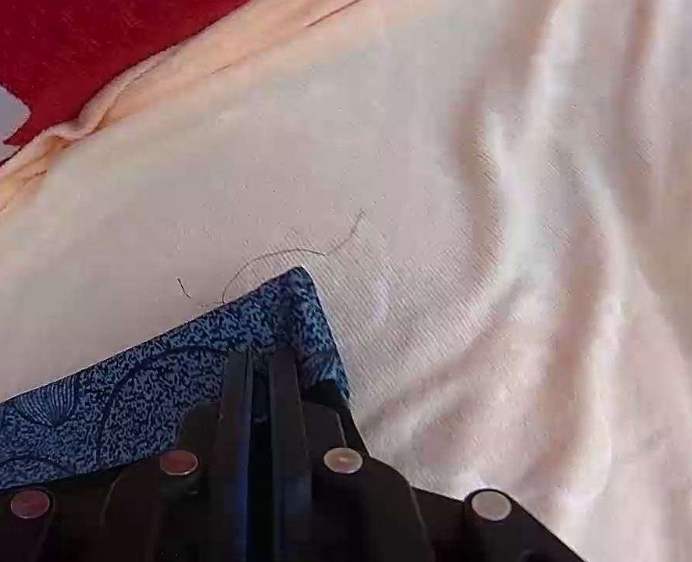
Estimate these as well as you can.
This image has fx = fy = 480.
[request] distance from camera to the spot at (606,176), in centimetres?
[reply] ~12.5 centimeters
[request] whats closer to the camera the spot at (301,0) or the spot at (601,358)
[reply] the spot at (601,358)
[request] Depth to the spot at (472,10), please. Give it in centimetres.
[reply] ~14.3 centimeters
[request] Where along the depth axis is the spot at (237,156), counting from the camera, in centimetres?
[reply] ~14.2 centimeters
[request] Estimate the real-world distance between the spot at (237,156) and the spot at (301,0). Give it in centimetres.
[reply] ~6.4 centimeters
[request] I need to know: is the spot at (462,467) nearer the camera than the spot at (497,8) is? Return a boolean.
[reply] true
